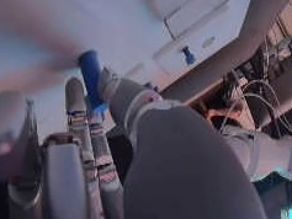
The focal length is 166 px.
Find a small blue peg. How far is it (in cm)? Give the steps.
Position in the image: (90, 74)
Endpoints: (86, 52), (102, 110)
Apparent span = sqrt((102 - 86)^2 + (110 - 52)^2) = 60 px
Physical span: about 4.3 cm
Distance = focal length * physical span / apparent span = 166 * 4.3 / 60 = 11.9 cm
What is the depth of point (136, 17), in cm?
13.1
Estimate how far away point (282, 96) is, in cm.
115.9
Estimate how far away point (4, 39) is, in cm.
7.7
